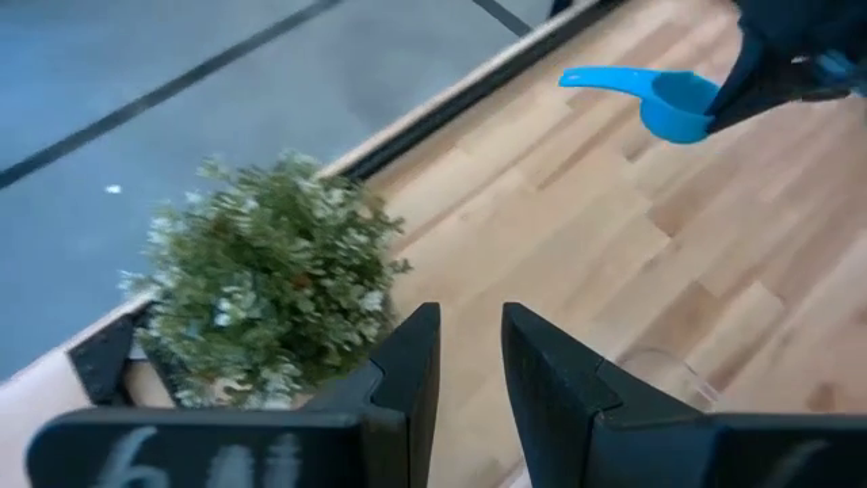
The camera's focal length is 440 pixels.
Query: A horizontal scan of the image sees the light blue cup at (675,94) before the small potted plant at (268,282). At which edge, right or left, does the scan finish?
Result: Left.
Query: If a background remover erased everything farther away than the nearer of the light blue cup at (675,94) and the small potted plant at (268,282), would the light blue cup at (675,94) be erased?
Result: Yes.
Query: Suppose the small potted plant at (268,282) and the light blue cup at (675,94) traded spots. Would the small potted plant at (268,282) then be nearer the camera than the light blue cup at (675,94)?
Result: No.
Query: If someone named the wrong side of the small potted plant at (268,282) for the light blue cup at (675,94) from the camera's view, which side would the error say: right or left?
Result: Left.
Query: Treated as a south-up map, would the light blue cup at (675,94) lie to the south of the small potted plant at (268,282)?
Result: Yes.
